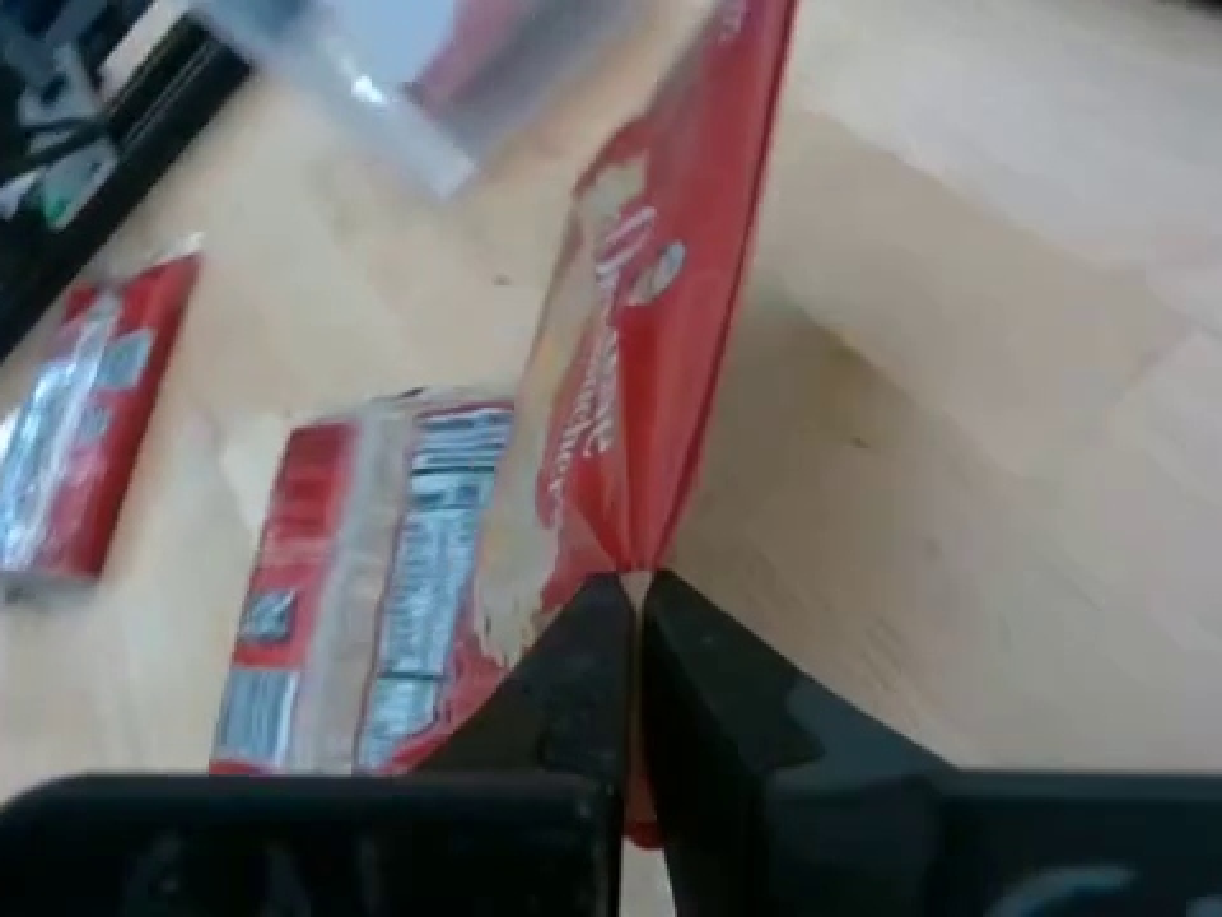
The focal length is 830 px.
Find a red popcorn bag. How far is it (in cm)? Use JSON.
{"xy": [72, 436], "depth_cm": 37.9}
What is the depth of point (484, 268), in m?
0.29
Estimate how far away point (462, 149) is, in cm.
29.8
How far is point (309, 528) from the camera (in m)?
0.27
